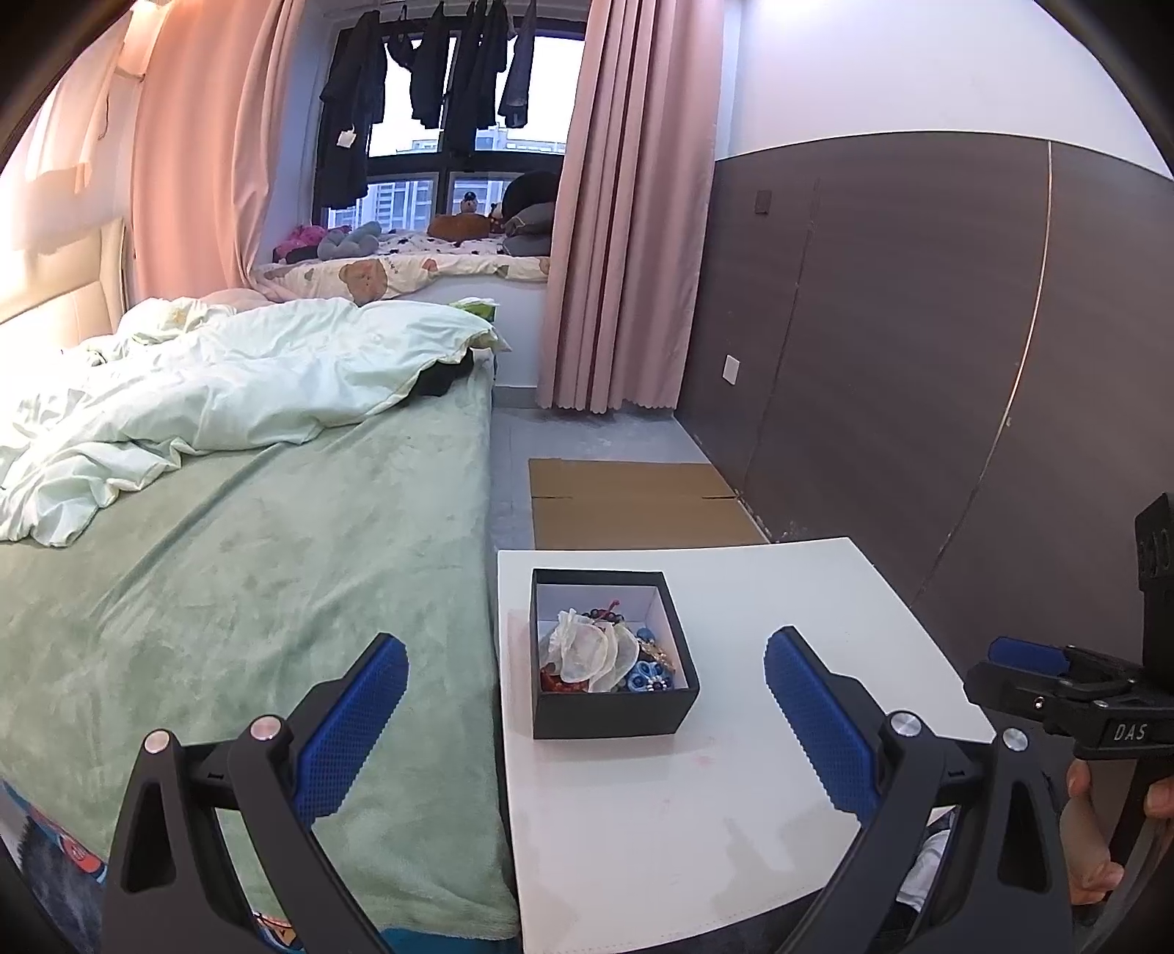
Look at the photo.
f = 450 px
the box at pixel (646, 604) broader than 0.08 metres
(yes/no) -> yes
What is the distance between the box at pixel (646, 604) and the green blanket at pixel (226, 588), measured point to point? (in meters) Tell me briefly. -> Just about 0.407 metres.
how far away is the green blanket from the camera in this shot
(in meters) Tell me briefly. -> Roughly 0.335 metres.
